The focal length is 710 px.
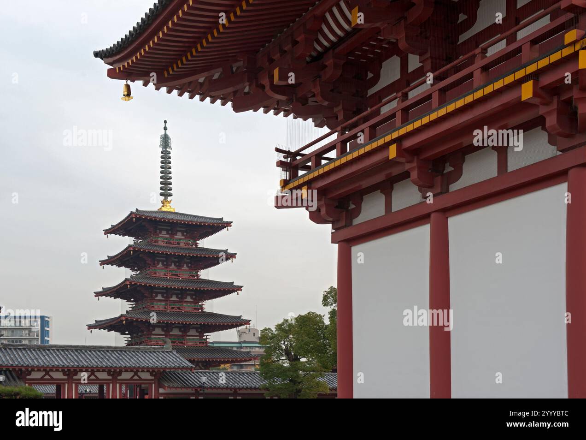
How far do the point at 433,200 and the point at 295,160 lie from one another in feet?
12.6

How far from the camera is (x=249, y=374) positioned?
51433mm

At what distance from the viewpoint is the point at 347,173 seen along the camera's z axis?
13.5 meters

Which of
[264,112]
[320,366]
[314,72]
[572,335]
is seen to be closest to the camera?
[572,335]

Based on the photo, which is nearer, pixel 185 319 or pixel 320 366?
pixel 320 366

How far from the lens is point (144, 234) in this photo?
64.0m

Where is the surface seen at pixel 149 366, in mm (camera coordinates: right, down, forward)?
(-8955, 9186, 44519)

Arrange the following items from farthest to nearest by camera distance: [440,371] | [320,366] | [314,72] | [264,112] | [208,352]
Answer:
1. [208,352]
2. [320,366]
3. [264,112]
4. [314,72]
5. [440,371]

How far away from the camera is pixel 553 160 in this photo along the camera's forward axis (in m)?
10.1

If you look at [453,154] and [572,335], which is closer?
[572,335]

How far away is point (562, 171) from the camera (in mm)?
9974

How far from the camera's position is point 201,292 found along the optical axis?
61.3 meters

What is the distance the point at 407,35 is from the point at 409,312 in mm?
4974

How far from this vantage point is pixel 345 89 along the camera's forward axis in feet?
49.8

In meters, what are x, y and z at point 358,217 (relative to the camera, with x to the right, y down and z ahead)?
(1.37, -0.04, 14.90)

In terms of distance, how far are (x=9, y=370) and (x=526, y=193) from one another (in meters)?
36.1

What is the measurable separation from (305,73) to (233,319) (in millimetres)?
47285

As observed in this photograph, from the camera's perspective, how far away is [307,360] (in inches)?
1784

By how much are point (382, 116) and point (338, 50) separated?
8.11 feet

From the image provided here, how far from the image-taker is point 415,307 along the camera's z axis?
12.9 metres

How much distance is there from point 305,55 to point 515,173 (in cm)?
532

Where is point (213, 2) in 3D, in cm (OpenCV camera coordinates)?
(-148, -406, 1333)

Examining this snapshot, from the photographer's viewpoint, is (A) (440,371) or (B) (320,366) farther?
(B) (320,366)
